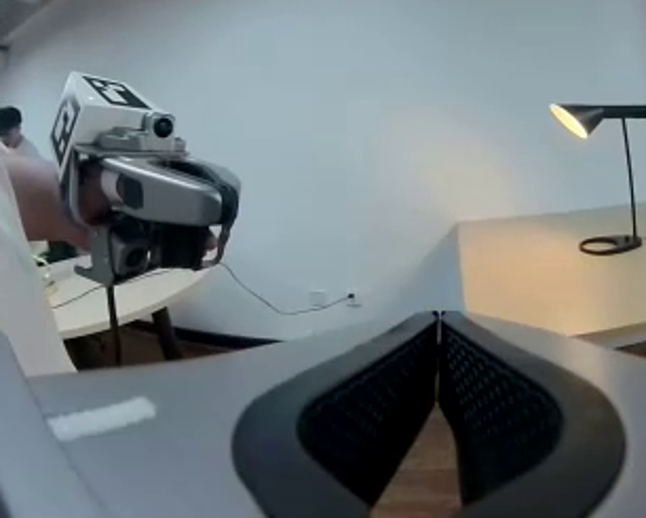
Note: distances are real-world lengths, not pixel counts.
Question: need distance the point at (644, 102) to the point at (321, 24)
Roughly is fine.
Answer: ~5 ft

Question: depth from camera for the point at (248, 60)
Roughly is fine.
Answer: ~5 ft

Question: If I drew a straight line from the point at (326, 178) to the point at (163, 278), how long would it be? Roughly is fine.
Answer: ~3 ft

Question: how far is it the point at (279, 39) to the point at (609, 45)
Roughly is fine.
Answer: ~5 ft

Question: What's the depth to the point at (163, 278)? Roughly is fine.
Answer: ~4 ft

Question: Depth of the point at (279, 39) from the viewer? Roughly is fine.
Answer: ~5 ft

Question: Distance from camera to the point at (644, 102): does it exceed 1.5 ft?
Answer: yep

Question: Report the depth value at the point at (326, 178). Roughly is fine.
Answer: ~5 ft

